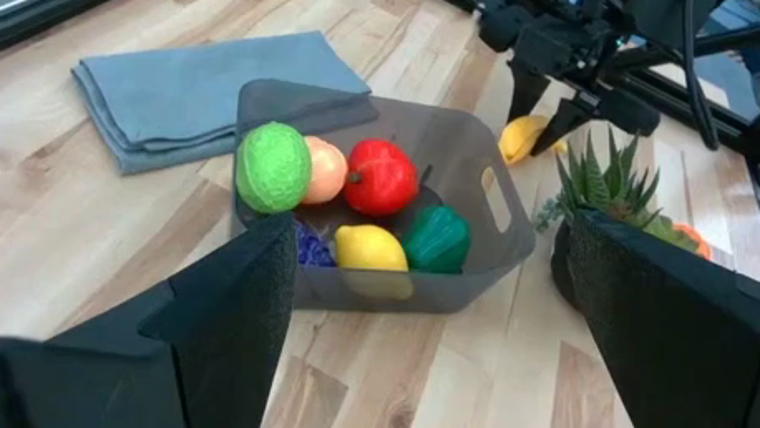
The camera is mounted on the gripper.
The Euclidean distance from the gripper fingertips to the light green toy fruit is 23 centimeters.
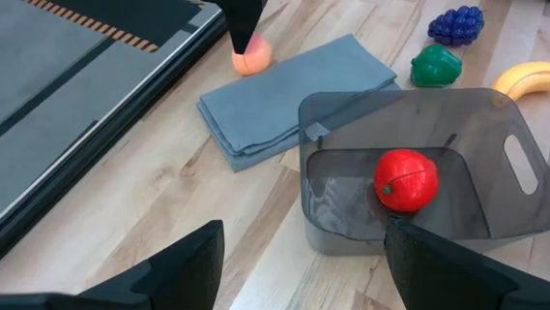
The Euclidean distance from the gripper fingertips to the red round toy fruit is 21 centimeters.
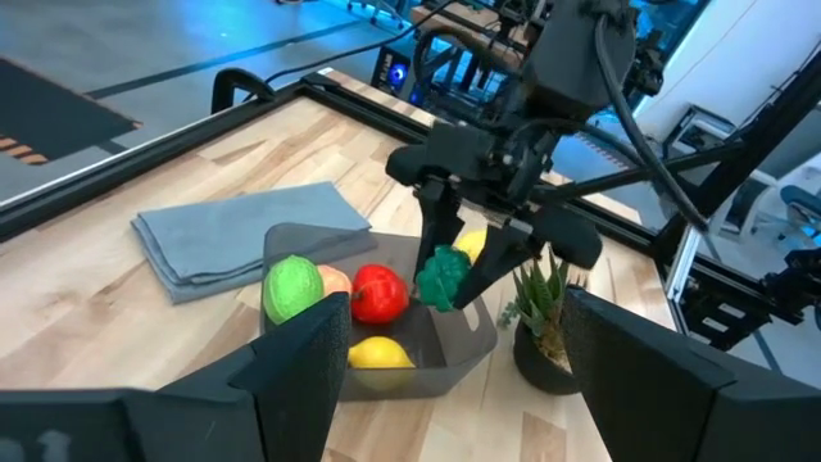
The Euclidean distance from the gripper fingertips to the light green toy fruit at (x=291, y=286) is 25 centimeters.
